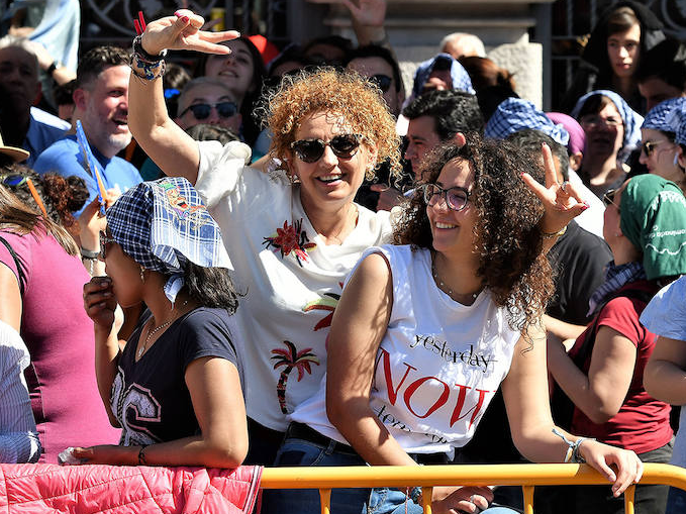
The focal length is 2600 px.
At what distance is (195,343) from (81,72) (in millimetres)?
6510

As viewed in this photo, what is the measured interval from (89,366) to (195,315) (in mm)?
1718

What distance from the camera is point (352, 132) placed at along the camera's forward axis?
26.2 feet

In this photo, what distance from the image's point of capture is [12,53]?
15.2 meters

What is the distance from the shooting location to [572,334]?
974 centimetres

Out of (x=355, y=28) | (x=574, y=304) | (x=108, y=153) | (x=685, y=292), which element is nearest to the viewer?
(x=685, y=292)

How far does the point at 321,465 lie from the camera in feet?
23.4

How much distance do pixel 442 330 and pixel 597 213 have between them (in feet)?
12.9

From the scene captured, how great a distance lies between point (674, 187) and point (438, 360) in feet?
7.97

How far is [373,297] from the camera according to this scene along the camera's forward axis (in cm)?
699

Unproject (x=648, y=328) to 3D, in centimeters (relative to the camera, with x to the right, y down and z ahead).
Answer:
(97, 23, 828)

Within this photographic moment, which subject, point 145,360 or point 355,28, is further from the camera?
point 355,28

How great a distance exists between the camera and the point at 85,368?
8.35 metres

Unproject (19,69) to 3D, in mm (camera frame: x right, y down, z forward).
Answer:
(-1879, -1092, 15132)

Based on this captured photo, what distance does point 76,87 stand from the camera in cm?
1309

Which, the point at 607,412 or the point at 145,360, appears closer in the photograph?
the point at 145,360

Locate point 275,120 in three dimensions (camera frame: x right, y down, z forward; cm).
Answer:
(-21, -43, 815)

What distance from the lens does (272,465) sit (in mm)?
7587

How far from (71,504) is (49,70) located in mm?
10565

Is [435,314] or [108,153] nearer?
[435,314]

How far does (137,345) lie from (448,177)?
993mm

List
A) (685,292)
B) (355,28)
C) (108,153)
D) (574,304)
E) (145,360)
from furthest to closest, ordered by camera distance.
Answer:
(355,28) → (108,153) → (574,304) → (685,292) → (145,360)

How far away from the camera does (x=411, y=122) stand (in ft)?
37.5
